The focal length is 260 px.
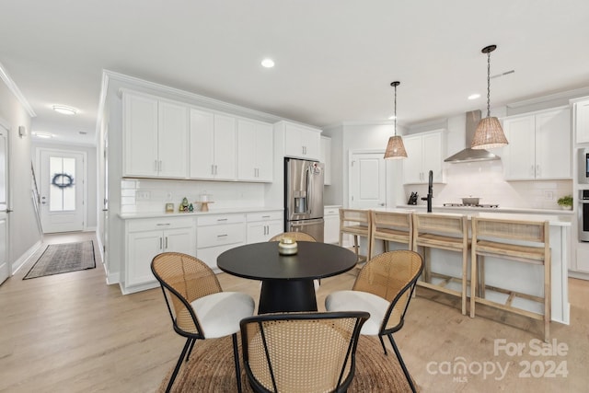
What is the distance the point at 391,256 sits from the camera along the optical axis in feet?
5.93

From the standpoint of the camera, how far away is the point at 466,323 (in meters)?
2.30

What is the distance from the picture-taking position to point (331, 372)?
0.99 meters

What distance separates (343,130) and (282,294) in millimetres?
4563

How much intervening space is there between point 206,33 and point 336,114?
9.96 ft

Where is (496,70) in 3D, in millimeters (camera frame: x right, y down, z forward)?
(2434, -1519, 3160)

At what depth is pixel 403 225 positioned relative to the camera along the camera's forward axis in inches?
114

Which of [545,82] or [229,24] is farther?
[545,82]

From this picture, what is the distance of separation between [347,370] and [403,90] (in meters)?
3.80

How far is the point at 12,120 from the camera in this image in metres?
3.81

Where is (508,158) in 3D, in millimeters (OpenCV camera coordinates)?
(3473, -612, 4258)

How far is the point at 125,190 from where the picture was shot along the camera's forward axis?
3.43 m

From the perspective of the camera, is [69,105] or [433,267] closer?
[433,267]

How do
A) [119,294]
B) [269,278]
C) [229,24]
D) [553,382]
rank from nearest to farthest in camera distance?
[269,278], [553,382], [229,24], [119,294]

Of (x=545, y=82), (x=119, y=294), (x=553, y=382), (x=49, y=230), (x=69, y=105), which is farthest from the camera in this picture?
(x=49, y=230)

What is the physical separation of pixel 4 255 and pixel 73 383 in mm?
3080

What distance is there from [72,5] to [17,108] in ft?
10.5

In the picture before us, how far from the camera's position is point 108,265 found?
344cm

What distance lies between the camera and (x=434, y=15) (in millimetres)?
2207

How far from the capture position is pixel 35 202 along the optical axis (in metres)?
5.60

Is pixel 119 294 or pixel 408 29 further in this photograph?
pixel 119 294

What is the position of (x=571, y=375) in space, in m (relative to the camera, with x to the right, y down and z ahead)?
(1.76, 1.14, 1.67)

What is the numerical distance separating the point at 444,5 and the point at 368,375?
2783 millimetres
